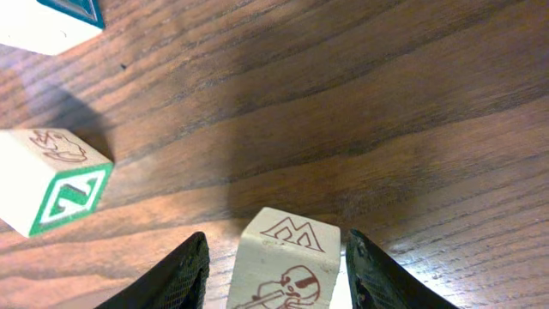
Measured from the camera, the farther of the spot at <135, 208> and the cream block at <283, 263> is the spot at <135, 208>.
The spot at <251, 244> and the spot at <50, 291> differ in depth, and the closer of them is the spot at <251, 244>.
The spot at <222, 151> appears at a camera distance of 116 mm.
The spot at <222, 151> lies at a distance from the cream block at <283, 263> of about 53 mm.
